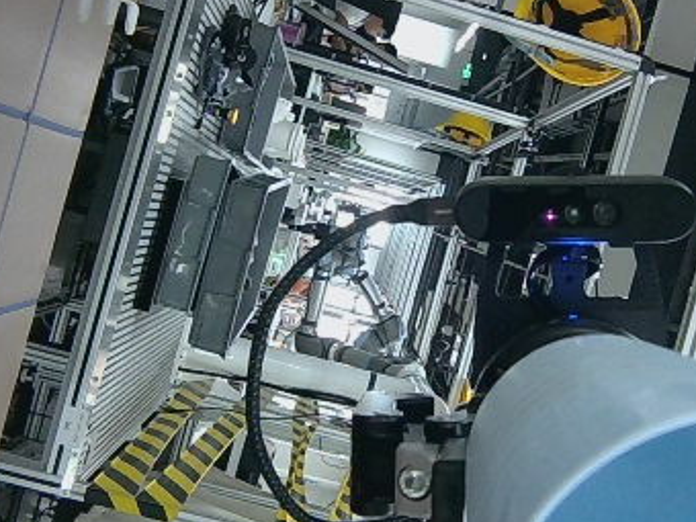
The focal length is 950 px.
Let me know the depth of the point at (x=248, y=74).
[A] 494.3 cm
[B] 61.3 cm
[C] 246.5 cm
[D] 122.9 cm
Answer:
C
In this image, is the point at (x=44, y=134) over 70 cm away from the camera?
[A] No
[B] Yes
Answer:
B
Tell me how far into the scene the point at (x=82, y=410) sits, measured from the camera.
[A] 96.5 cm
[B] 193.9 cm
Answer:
B
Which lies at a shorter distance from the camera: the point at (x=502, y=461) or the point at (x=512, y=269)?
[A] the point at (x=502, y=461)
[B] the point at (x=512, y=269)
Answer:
A
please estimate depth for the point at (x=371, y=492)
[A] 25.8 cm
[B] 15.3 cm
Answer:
A
